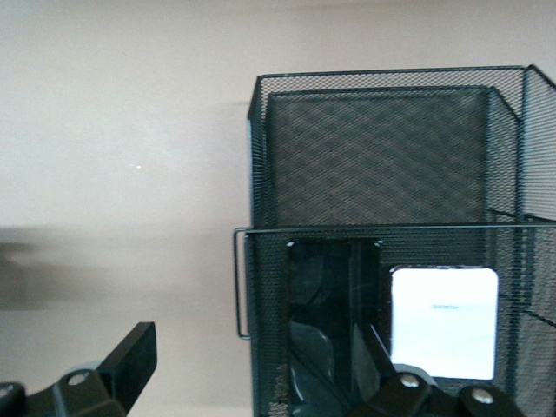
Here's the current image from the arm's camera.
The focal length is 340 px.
To line up the gripper with the pale squarish phone at pixel (443,322), which way, left or right, should the gripper be moved in the camera's view?
right
Of the two upright gridlines in a rule-of-thirds overlay, which one, left or right, is closer to the pale squarish phone at pixel (443,322)?
right
In the camera's view, would moving the gripper a little to the right bring it sideways nearer to the long slim black phone at pixel (321,327)?
yes
